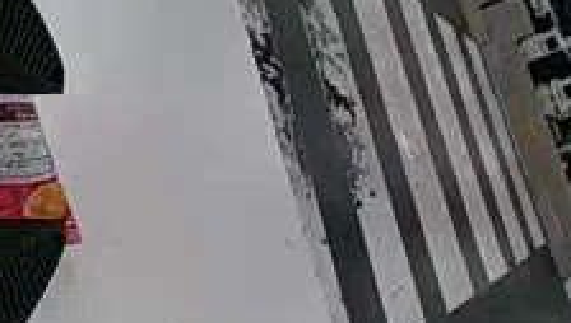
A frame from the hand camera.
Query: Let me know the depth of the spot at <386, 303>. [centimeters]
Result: 242.3
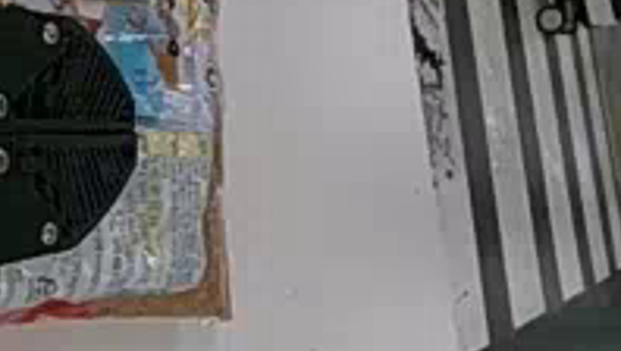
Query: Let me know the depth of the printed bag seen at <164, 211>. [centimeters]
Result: 25.6
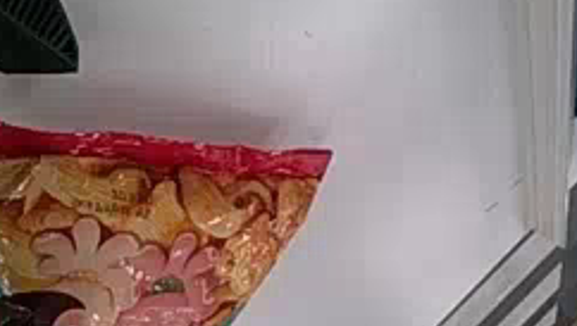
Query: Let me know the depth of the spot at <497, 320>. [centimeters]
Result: 367.8
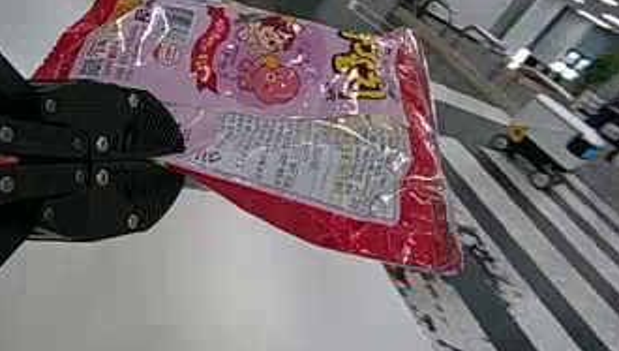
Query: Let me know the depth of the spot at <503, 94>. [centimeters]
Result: 669.2
